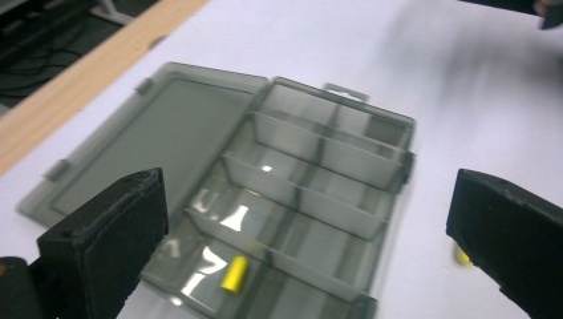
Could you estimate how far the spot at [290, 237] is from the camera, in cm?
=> about 22.6 cm
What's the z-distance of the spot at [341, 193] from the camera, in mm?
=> about 248 mm
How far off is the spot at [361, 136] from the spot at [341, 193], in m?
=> about 0.063 m
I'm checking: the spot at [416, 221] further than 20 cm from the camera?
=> yes
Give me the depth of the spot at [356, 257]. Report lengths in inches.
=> about 8.6 in
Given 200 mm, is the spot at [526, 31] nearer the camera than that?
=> no
